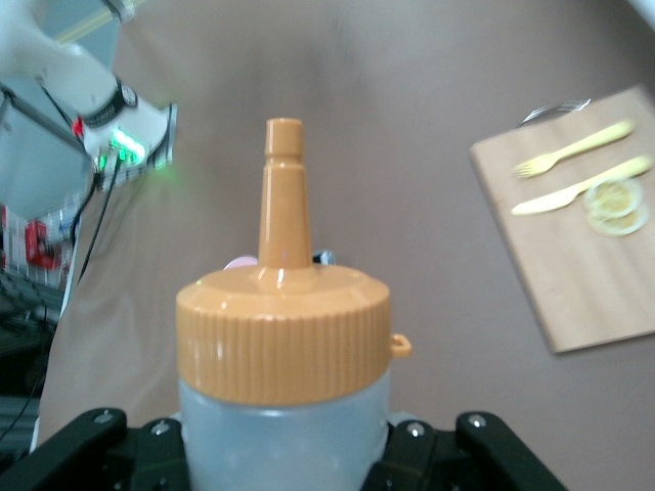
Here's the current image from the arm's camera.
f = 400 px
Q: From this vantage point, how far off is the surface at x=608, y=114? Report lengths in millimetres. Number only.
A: 564
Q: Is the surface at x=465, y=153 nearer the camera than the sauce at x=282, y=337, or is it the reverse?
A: sauce at x=282, y=337
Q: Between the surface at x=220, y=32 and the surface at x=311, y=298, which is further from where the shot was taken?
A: surface at x=220, y=32
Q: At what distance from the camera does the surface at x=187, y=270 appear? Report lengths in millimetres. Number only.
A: 756
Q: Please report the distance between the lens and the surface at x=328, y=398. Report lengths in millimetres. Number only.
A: 81
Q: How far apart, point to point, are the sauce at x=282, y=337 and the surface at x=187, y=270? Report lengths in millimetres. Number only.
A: 729
